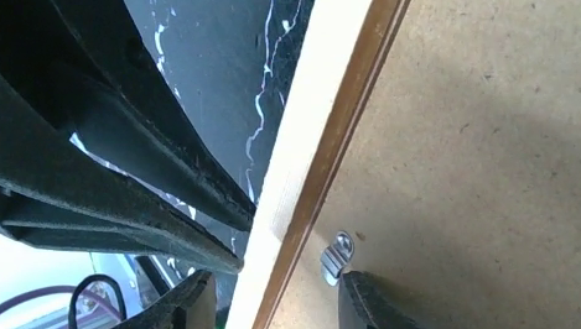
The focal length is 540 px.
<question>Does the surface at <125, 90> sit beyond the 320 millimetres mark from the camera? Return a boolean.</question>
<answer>false</answer>
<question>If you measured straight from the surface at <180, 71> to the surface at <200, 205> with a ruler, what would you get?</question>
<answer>74 millimetres</answer>
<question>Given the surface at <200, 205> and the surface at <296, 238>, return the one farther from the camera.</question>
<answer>the surface at <200, 205></answer>
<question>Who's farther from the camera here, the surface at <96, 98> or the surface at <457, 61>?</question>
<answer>the surface at <96, 98></answer>
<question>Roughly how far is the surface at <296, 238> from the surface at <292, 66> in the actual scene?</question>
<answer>51 millimetres</answer>
